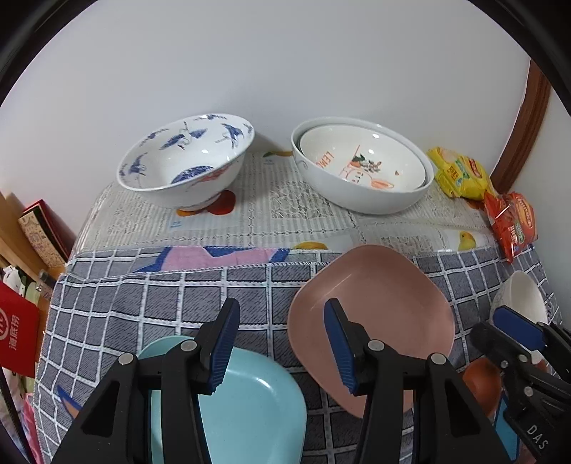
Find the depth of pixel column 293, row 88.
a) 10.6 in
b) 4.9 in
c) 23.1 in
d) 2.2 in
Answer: a
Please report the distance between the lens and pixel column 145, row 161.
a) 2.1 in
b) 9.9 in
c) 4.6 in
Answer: b
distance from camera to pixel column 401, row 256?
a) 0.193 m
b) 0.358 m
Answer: a
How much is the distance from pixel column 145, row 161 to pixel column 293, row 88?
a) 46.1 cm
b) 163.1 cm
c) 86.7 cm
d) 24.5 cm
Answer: d
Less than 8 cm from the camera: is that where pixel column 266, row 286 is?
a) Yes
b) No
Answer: b
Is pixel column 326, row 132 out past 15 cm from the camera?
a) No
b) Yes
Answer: b
